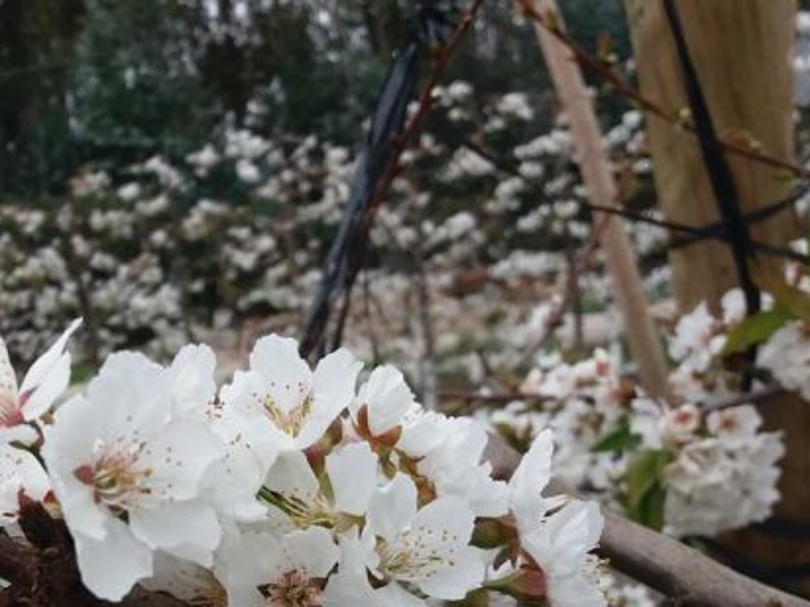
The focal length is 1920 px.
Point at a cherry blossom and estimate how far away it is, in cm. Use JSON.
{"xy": [130, 476], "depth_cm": 28.4}
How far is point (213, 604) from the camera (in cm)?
30.0
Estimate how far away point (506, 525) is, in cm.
32.4
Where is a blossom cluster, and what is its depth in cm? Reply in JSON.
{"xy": [268, 501], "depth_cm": 30.9}
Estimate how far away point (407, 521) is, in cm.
30.5
